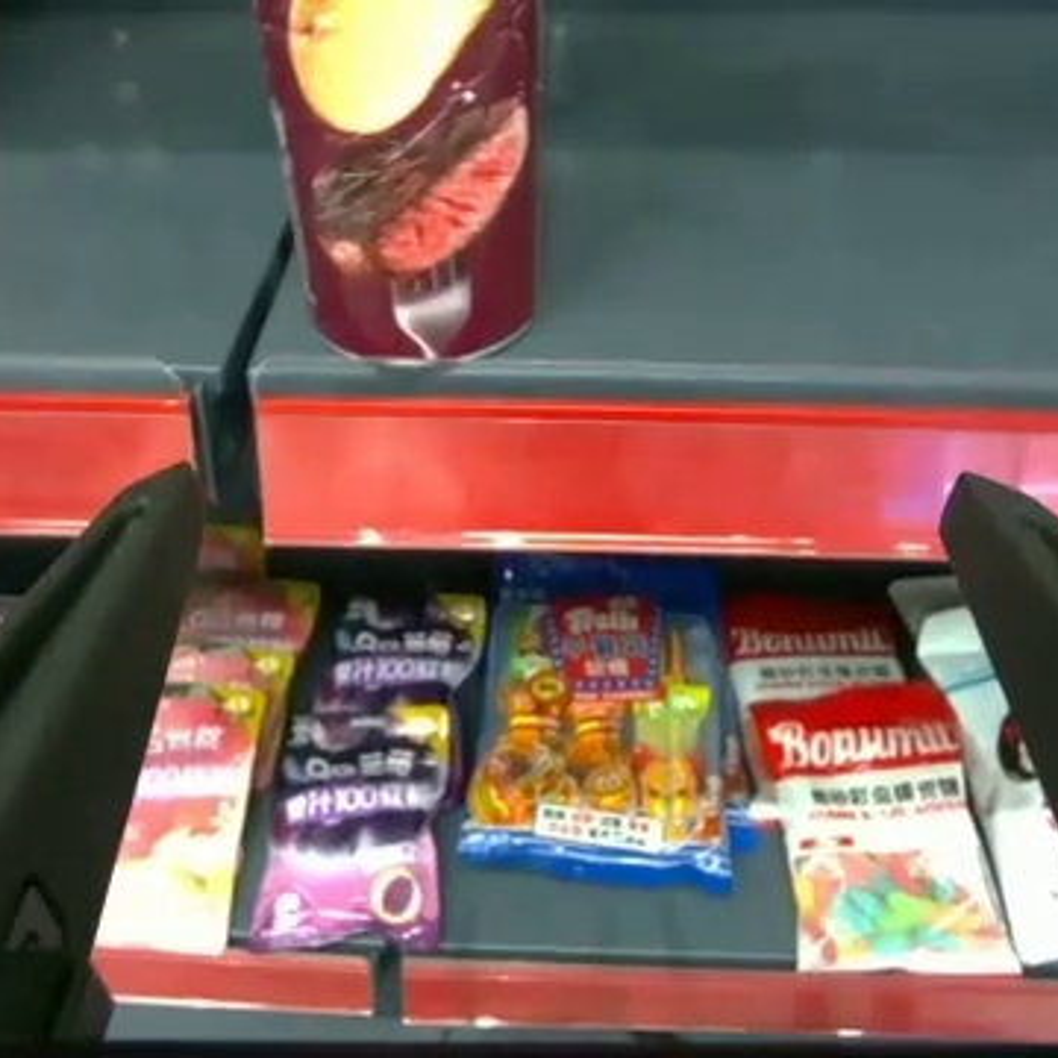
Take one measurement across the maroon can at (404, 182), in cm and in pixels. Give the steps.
True span: about 6.0 cm
Endpoints: (289, 182), (536, 182)
Span in the image = 536 - 289 = 247 px
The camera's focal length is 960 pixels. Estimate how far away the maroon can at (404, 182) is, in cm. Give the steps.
Distance = focal length * true span / span in the image = 960 * 6.0 / 247 = 23.3 cm
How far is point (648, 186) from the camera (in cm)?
32.6
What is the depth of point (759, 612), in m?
0.70
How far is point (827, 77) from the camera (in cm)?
39.1
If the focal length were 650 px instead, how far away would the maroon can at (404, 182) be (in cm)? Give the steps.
Distance = focal length * true span / span in the image = 650 * 6.0 / 247 = 15.8 cm
